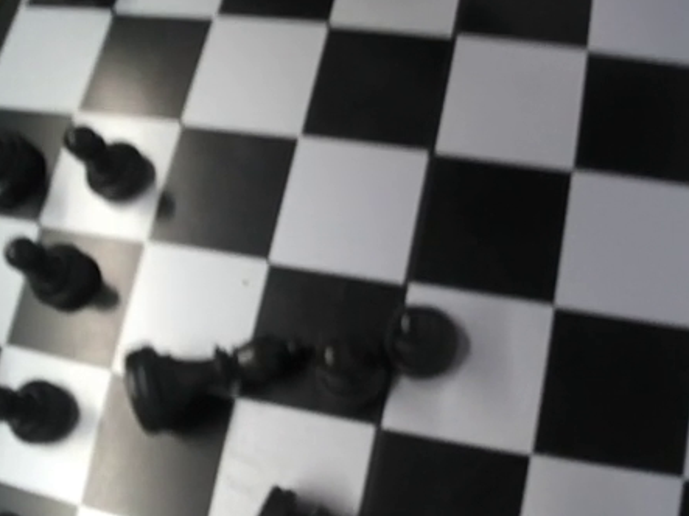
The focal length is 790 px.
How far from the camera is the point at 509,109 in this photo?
18.1cm

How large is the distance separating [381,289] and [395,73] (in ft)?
0.177

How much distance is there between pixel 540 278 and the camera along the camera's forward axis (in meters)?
0.168

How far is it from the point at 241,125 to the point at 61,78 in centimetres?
5.7

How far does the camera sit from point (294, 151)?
188mm

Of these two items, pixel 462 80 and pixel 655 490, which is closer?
pixel 655 490

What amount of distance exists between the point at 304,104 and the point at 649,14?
88 millimetres

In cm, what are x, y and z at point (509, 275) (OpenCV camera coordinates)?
(3.6, 0.4, 16.9)

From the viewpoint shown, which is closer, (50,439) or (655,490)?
(655,490)

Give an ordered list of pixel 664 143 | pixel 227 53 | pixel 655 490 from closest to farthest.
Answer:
pixel 655 490, pixel 664 143, pixel 227 53

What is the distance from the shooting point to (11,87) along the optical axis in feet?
0.695

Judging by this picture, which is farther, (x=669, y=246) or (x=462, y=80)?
(x=462, y=80)

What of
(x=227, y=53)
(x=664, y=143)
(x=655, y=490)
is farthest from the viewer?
(x=227, y=53)

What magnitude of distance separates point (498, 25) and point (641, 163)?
0.049 metres

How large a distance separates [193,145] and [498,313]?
0.085m

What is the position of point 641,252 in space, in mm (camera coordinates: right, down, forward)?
(64, -1, 165)

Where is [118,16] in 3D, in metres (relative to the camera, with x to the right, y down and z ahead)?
(-0.063, -0.067, 0.211)

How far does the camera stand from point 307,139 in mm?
188

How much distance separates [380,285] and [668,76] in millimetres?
84

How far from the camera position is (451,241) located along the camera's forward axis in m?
0.174

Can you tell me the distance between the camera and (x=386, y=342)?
0.167 metres

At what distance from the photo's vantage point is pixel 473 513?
0.157 metres

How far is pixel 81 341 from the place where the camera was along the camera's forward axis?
185 mm
